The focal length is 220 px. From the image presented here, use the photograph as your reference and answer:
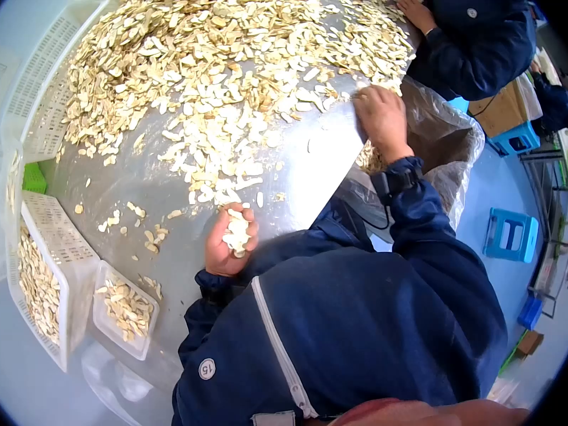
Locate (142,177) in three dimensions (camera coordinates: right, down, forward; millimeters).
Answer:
(-314, -77, 407)

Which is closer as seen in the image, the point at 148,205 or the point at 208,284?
the point at 208,284

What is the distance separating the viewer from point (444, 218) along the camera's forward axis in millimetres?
305

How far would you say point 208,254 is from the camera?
0.37m

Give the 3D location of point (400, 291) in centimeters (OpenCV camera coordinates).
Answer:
(11.2, 7.5, 17.9)

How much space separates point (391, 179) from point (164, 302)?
561 millimetres

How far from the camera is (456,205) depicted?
18.34 inches

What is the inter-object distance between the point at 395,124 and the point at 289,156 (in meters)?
0.22

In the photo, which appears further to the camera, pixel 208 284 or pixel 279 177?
pixel 279 177

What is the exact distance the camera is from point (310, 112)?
406 millimetres

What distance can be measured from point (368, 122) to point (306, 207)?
210mm

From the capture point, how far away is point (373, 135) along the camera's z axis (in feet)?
1.27

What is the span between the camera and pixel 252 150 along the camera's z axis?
41.1cm

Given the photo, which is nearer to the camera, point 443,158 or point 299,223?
point 299,223

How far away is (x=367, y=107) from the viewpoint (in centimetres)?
37.7

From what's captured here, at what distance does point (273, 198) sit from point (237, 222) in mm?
88

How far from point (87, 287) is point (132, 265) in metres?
0.17

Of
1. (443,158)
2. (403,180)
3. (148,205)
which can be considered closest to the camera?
(403,180)

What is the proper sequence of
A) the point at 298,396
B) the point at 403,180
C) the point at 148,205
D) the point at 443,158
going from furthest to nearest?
the point at 443,158 > the point at 148,205 > the point at 403,180 > the point at 298,396

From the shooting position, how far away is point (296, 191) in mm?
423

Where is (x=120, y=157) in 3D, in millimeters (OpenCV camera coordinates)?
(-386, -130, 398)

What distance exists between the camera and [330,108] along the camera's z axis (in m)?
0.40

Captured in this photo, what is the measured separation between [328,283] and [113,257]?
1.695 ft
